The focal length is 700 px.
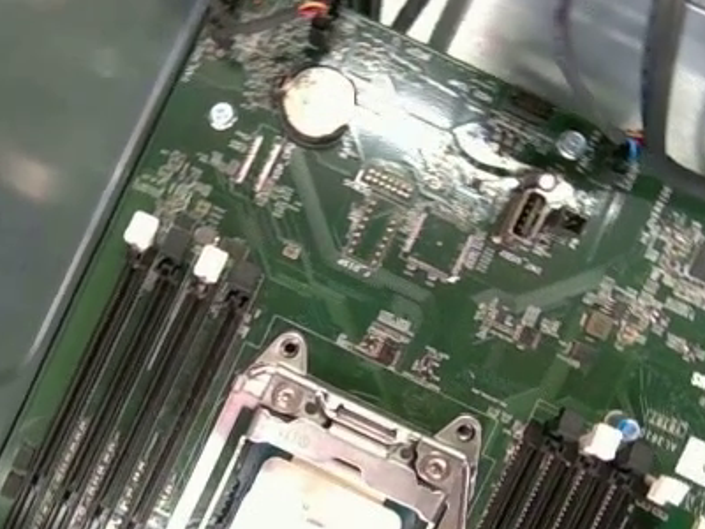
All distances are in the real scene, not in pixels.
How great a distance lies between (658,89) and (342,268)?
0.09m

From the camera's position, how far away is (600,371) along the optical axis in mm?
208

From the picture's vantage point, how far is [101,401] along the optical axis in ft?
0.62

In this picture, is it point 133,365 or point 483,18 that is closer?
point 133,365

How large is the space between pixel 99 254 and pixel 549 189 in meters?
0.13

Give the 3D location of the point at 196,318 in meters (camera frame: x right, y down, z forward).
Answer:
(-0.044, 0.015, 0.193)

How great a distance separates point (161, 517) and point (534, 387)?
0.11 meters

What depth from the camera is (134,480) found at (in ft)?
0.63

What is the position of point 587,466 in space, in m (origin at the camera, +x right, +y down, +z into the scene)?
(0.065, 0.057, 0.199)

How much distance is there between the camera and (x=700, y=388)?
0.692 feet

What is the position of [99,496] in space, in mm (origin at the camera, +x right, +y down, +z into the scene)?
(-72, 66, 188)

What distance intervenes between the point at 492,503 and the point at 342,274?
0.08 metres

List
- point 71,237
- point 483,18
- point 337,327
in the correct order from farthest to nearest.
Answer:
point 483,18, point 337,327, point 71,237

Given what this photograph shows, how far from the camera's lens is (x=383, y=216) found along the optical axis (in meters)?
0.20

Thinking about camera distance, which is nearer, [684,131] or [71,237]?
[71,237]

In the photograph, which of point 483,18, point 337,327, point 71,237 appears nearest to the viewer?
point 71,237

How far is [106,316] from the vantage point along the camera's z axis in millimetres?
190

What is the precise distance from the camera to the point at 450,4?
22.6 cm

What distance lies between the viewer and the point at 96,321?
195 millimetres

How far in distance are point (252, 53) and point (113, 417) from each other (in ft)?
0.37

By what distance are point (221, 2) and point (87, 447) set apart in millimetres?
127

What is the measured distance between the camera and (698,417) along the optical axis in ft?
0.69
